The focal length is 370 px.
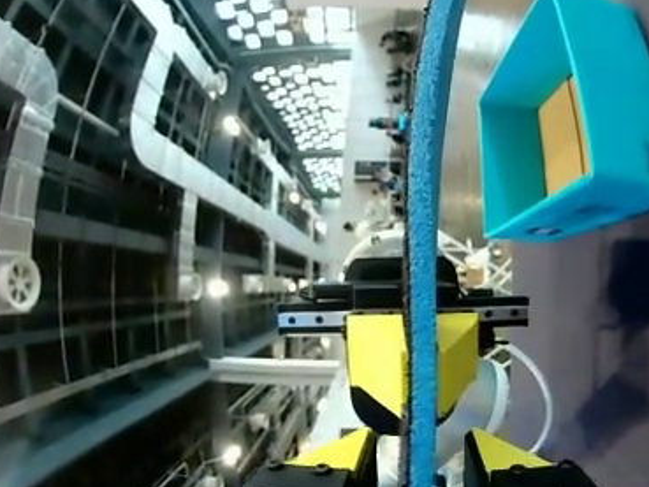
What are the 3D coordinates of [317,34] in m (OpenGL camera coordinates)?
(-0.408, 4.314, -6.836)

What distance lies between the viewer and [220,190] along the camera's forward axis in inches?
295.57

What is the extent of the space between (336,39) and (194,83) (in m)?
2.971

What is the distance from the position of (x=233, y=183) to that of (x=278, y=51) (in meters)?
3.066

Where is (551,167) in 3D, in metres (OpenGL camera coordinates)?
(0.424, 0.162, -0.610)

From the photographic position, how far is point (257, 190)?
891.5 centimetres

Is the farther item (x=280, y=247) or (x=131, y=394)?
(x=280, y=247)

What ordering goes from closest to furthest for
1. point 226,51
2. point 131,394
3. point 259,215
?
point 131,394
point 226,51
point 259,215

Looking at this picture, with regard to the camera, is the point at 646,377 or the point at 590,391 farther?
the point at 590,391

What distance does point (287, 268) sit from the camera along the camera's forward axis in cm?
892.7

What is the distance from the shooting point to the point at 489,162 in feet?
2.132

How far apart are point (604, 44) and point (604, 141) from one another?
14.9 centimetres

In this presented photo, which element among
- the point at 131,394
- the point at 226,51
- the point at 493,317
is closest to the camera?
the point at 493,317

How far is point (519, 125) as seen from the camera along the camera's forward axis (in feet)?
2.142

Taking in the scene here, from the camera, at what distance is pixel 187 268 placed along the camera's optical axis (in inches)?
266.67

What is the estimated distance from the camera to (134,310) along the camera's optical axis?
577.2cm

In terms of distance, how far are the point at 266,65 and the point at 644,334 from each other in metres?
8.632

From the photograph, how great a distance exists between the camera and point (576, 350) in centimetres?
49.9

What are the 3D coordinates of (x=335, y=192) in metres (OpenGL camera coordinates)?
(0.222, 1.200, -8.728)

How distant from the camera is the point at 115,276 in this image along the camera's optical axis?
17.551 feet

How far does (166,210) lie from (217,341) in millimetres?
2849

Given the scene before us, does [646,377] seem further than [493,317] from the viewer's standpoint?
Yes

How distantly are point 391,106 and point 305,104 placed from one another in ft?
6.569
